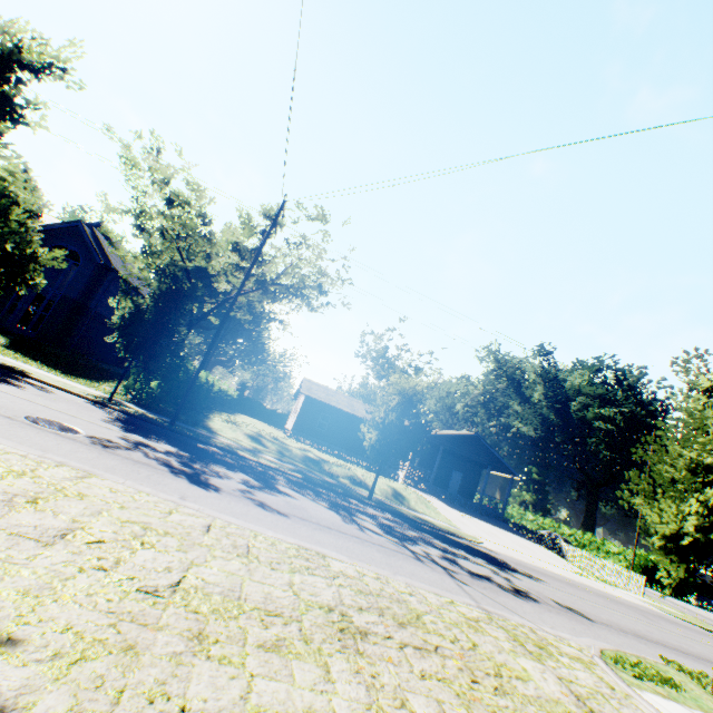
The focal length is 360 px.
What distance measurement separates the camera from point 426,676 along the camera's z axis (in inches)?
151

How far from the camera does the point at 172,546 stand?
14.4 ft

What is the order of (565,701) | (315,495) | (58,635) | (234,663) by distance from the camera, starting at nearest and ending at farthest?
(58,635) < (234,663) < (565,701) < (315,495)

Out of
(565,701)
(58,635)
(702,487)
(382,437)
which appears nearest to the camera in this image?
(58,635)

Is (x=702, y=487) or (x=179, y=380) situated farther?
(x=179, y=380)

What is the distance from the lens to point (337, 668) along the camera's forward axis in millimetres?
3301

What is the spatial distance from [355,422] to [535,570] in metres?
21.4

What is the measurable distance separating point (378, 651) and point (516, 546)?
22596 millimetres

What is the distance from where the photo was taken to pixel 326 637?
381 centimetres

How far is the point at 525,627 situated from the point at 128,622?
23.6ft

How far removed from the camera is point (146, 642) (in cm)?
265

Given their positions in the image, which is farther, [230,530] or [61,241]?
[61,241]

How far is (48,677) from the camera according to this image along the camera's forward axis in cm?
202

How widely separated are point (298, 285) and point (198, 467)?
61.7 feet

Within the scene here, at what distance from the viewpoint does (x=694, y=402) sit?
29.7 feet

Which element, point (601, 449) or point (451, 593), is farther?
point (601, 449)

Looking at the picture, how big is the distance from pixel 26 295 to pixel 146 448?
23.9 meters

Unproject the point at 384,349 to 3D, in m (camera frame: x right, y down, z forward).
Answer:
(4.90, -1.25, 61.47)

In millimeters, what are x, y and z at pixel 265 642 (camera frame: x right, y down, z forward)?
(-840, 2643, 3297)

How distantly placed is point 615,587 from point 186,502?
2671cm

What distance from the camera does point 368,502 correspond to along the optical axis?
1577cm

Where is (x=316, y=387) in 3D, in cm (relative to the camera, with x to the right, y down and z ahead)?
(-419, 325, 3778)

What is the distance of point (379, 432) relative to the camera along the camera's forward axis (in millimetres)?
16766
